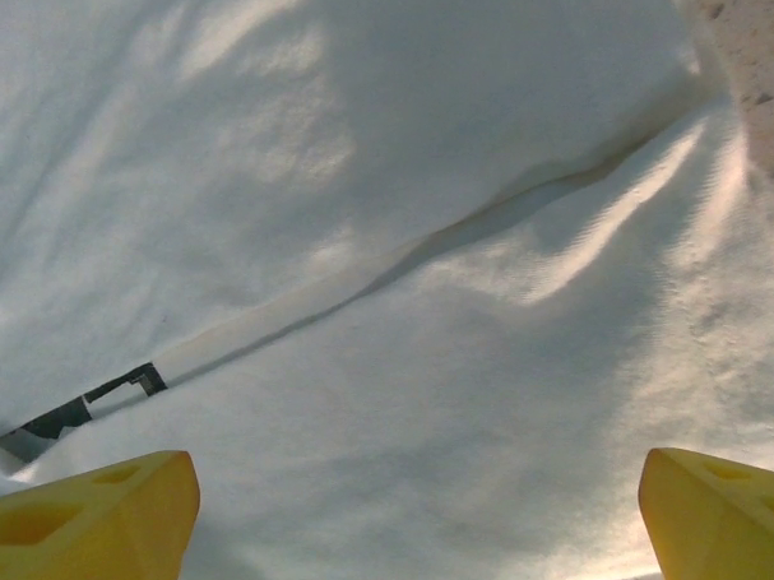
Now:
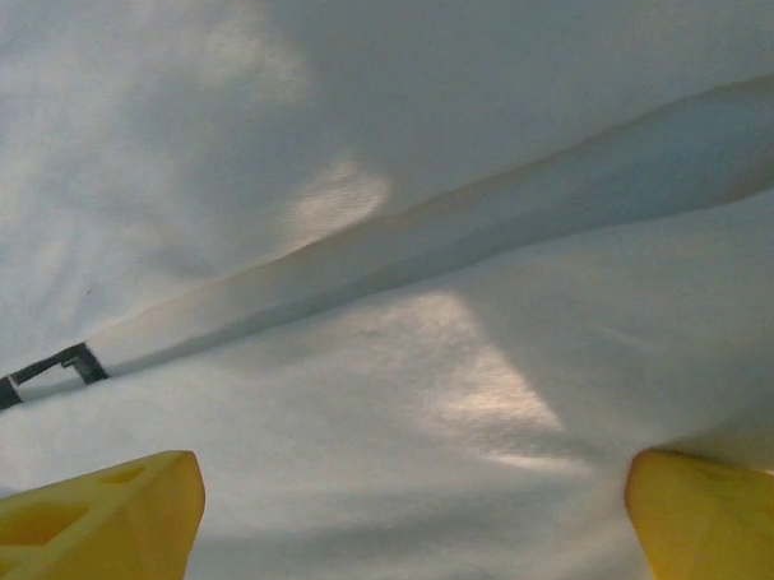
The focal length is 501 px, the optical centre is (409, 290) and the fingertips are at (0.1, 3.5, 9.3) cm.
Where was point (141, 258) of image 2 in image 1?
[205, 294]
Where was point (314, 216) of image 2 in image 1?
[327, 260]
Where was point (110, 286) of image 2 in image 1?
[179, 316]
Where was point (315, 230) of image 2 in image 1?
[328, 269]
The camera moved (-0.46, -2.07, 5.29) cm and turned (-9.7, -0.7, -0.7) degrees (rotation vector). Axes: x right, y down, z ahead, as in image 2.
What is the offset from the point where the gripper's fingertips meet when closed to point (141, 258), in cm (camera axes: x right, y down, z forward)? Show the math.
Match in image 1: (205, 294)
Lens distortion: small
Without the rotation = (205, 294) rotated by (9.7, 0.7, 0.7) degrees = (210, 206)
Parallax in x = 210 - 141 = 69 px
Pixels from centre = 210 - 409 = -199 px
Depth = (focal length * move right - pixels from centre * move ahead) / parallax = (501 * (-0.46) - (-199) * 5.29) / 69 = (-230.46 - (-1052.71)) / 69 = 822.25 / 69 = 11.9 cm
Right of the camera = (x - centre x) * depth / focal length = (141 - 409) * 11.9 / 501 = -6.4 cm
Down from the camera = (y - centre y) * depth / focal length = (258 - 290) * 11.9 / 501 = -0.8 cm
Offset = (right, down, depth) - fingertips = (-6.4, -0.8, 11.9) - (0.1, 3.5, 9.3) = (-6.5, -4.3, 2.6) cm
Would the fingertips close on that exact spot? no
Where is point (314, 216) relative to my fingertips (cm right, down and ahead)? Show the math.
Match in image 1: (327, 260)
Lens distortion: small
Without the rotation = (327, 260) rotated by (9.7, 0.7, 0.7) degrees = (332, 172)
Parallax in y = 172 - 216 = -44 px
Pixels from centre = 172 - 290 = -118 px
Depth = (focal length * move down - pixels from centre * move ahead) / parallax = (501 * (-2.07) - (-118) * 5.29) / (-44) = (-1037.07 - (-624.22)) / (-44) = -412.85 / (-44) = 9.4 cm
Right of the camera = (x - centre x) * depth / focal length = (314 - 409) * 9.4 / 501 = -1.8 cm
Down from the camera = (y - centre y) * depth / focal length = (216 - 290) * 9.4 / 501 = -1.4 cm
Offset = (right, down, depth) - fingertips = (-1.8, -1.4, 9.4) - (0.1, 3.5, 9.3) = (-1.9, -4.9, 0.1) cm
Would the fingertips close on that exact spot? no
